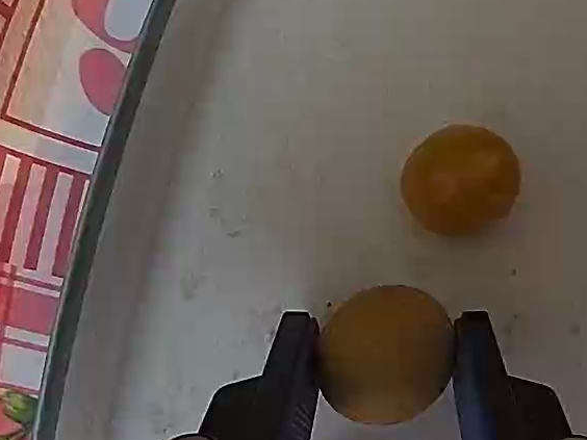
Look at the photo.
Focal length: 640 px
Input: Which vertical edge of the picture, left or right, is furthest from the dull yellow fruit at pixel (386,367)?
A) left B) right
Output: A)
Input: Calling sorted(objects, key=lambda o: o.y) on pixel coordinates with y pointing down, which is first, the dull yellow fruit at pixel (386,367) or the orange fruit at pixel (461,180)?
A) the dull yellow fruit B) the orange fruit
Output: B)
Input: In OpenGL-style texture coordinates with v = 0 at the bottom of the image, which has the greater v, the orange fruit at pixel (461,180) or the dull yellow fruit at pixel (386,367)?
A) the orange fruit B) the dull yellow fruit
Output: A)
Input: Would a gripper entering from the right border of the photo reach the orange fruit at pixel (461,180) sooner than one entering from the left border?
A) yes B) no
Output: A)
